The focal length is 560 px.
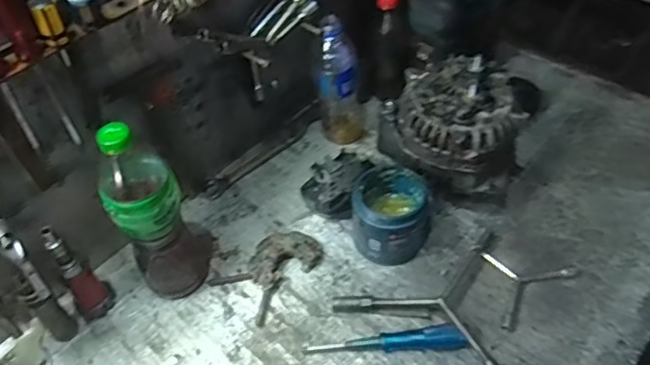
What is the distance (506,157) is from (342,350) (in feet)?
1.241

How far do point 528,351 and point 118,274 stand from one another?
53.3cm

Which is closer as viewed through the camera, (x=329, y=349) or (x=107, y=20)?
(x=107, y=20)

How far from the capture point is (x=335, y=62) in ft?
2.557

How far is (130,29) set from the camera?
0.590 meters

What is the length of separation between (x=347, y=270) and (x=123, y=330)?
298mm

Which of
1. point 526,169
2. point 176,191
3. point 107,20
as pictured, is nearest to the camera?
point 107,20

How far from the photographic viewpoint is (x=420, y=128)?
0.720m

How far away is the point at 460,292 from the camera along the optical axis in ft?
2.357

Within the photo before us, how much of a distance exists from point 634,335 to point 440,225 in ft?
0.864

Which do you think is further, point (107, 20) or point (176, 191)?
point (176, 191)

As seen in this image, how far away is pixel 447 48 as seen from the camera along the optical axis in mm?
863

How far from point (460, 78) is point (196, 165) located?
0.386 m

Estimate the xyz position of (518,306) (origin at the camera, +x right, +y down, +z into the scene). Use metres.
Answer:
(0.239, 0.154, 0.704)

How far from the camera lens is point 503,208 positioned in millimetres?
807

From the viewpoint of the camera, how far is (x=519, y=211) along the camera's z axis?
31.67 inches

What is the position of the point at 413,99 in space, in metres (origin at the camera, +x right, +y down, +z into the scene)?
(0.113, -0.107, 0.726)

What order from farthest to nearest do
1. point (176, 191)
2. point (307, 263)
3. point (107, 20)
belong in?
point (307, 263) → point (176, 191) → point (107, 20)

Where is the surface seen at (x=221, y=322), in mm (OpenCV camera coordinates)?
(-131, 178, 706)

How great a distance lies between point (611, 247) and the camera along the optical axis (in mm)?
767

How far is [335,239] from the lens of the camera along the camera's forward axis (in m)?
0.780

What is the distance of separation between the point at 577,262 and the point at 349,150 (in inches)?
14.11

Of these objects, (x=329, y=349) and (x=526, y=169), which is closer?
(x=329, y=349)
